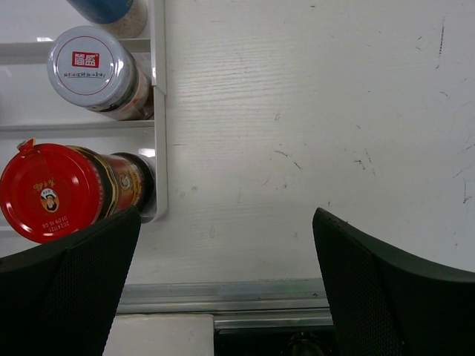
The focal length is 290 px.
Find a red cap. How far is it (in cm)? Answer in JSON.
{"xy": [50, 183], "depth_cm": 17.8}
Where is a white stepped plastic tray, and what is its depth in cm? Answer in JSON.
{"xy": [33, 111], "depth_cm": 31.5}
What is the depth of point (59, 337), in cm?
8.4
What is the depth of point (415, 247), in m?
0.315
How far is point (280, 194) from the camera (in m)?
0.317
